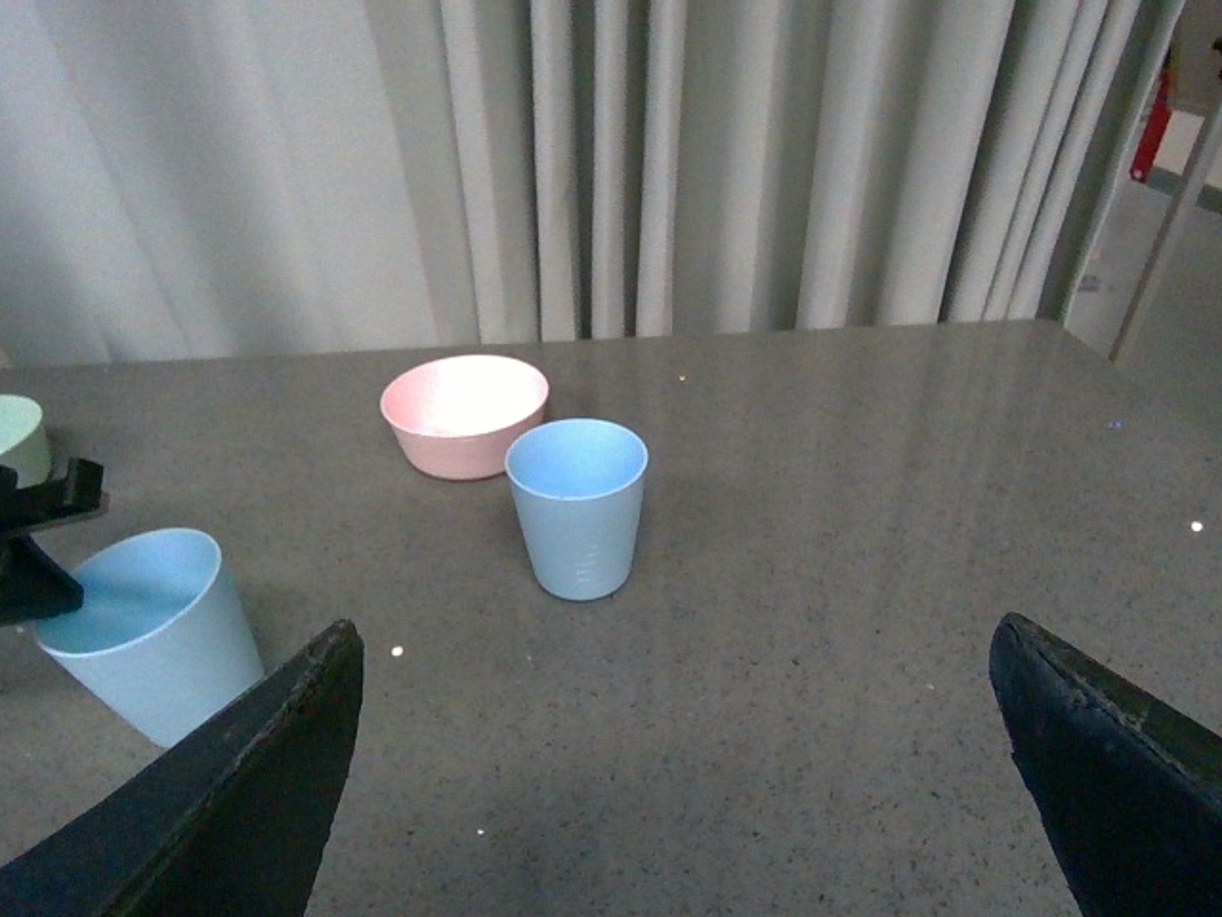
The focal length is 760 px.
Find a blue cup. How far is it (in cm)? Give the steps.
Position in the image: (575, 472)
Edge pixels: (557, 595), (583, 420)
Size in the image = sqrt((583 - 557)^2 + (595 - 420)^2) = 177 px
Real size: about 10.1 cm
Depth = focal length * real size / size in the image = 760 * 10.1 / 177 = 43.4 cm
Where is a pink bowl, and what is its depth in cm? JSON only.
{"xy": [455, 411], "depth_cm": 59.4}
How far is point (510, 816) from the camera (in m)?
0.32
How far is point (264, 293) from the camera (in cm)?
69.7
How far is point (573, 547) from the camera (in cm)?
40.3
